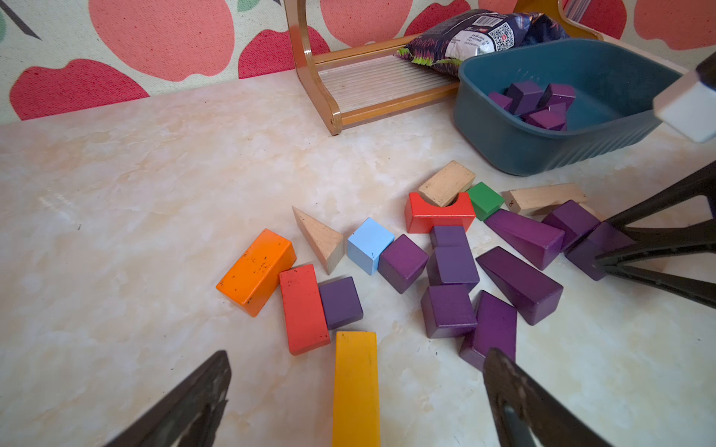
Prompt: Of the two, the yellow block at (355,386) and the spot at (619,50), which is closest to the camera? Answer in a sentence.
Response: Weighing the yellow block at (355,386) against the spot at (619,50) for camera distance, the nearer is the yellow block at (355,386).

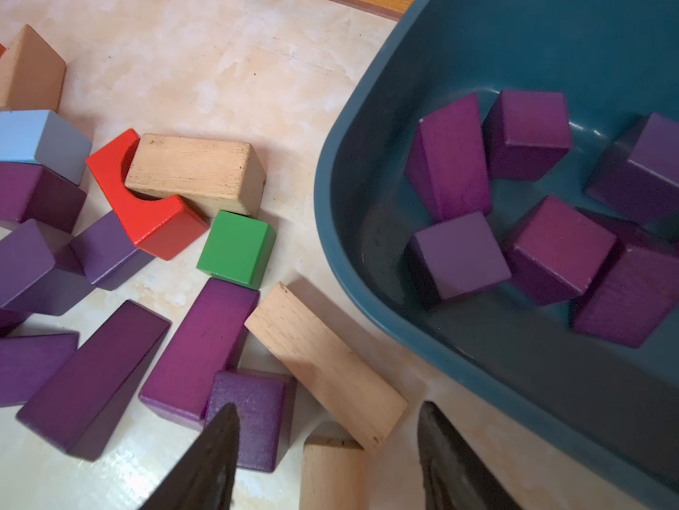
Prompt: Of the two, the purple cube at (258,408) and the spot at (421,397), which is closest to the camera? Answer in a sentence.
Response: Weighing the purple cube at (258,408) against the spot at (421,397) for camera distance, the nearer is the purple cube at (258,408).

